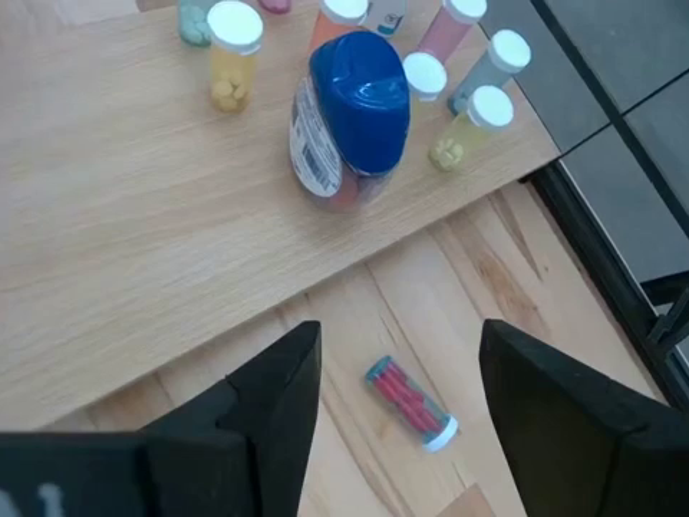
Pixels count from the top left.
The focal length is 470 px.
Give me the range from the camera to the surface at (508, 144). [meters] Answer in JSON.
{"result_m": 0.341}
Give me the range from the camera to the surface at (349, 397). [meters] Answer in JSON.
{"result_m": 0.299}
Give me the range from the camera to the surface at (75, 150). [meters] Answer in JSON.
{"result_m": 0.252}
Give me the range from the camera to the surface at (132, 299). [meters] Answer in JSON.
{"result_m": 0.238}
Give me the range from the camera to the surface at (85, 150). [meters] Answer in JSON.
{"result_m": 0.253}
